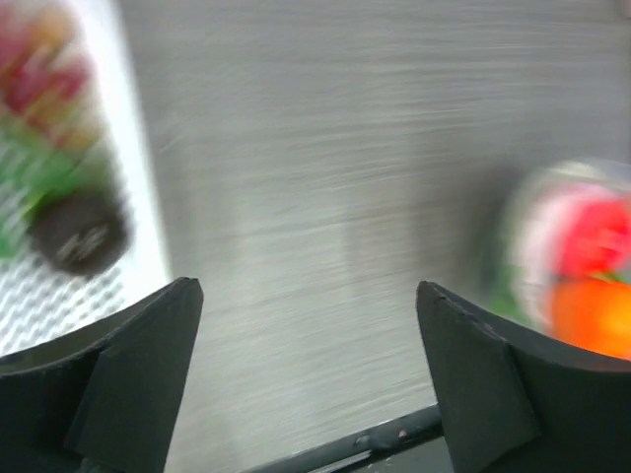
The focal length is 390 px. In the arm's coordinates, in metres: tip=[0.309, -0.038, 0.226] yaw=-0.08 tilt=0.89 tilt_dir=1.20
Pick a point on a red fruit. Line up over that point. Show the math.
Red fruit: at (596, 243)
Spot straight below the gripper: (230, 249)
Error right in the picture ~ 0.260 m
Error up in the picture ~ 0.009 m
Picture right, in the arm's axes = (cos(yaw), sin(yaw)) = (cos(-0.08), sin(-0.08)) = (0.997, -0.080)
Picture up, in the arm's axes = (-sin(yaw), cos(yaw)) = (0.080, 0.997)
Move = error right * picture right + error up * picture up = 0.260 * (0.997, -0.080) + 0.009 * (0.080, 0.997) = (0.260, -0.012) m
New position = tip + move = (0.309, -0.038) + (0.260, -0.012) = (0.569, -0.050) m
Length of the move = sqrt(0.260**2 + (-0.012)**2) = 0.260 m
Lined up to begin with (within 0.02 m)? 0.260 >= 0.02, so no
